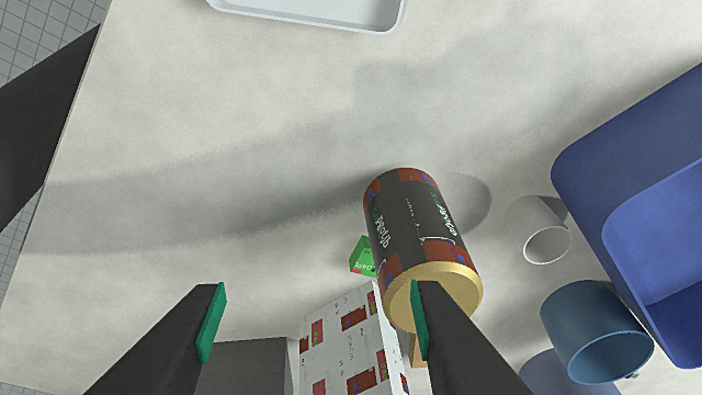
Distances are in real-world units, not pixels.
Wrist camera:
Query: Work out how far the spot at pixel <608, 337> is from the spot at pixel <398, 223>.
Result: roughly 0.327 metres
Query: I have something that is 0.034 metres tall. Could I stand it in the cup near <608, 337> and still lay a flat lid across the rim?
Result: yes
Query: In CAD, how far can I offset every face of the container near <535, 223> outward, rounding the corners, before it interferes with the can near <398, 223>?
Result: roughly 0.065 metres
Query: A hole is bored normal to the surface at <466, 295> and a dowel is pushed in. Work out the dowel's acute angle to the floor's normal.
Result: roughly 0°
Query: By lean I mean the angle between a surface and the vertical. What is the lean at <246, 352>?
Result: roughly 0°
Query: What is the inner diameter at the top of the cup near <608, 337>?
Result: roughly 0.078 metres
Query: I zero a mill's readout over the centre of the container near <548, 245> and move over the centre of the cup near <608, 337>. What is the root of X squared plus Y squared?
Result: roughly 0.157 metres
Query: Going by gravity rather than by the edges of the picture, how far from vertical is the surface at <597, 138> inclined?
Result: roughly 0°
